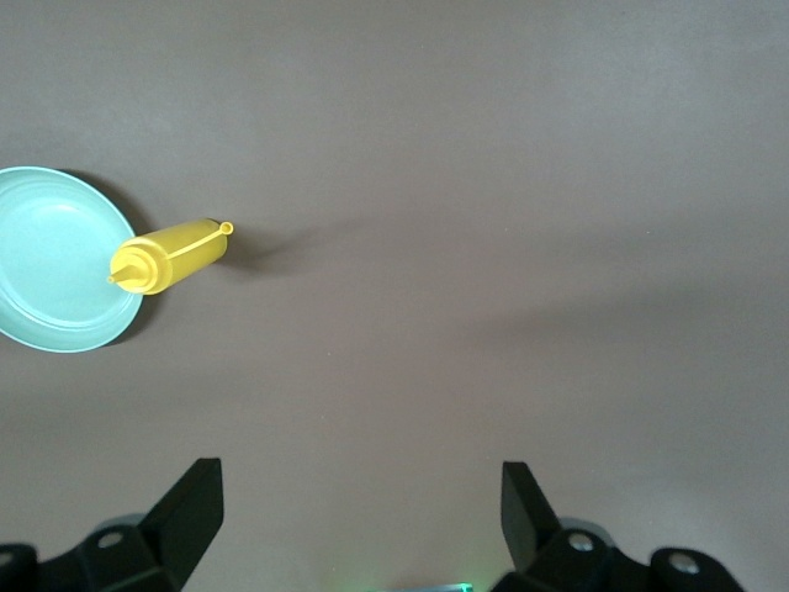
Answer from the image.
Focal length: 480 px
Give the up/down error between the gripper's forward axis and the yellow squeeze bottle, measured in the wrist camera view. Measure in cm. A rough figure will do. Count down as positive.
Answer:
-7
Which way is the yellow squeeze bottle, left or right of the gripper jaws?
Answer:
left
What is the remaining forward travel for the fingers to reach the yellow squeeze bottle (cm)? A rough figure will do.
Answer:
22
